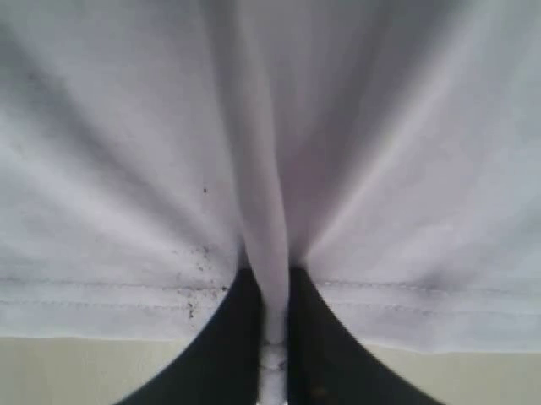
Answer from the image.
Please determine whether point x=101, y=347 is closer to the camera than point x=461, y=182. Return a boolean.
false
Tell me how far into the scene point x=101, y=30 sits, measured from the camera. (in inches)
Looks like 3.7 inches.
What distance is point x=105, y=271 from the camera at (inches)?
It's 4.6 inches away.
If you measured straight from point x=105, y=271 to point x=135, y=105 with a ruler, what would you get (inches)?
Estimated: 1.9 inches.
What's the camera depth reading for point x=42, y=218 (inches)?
4.4 inches or so.
